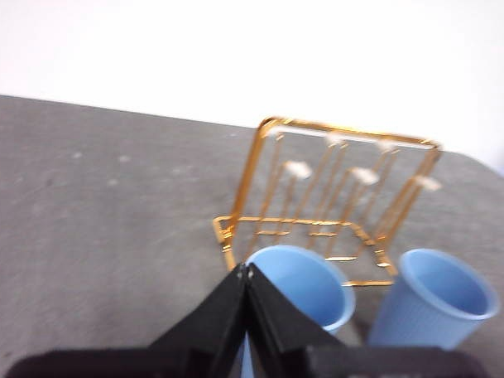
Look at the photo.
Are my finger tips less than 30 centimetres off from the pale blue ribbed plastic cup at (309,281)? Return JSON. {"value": true}
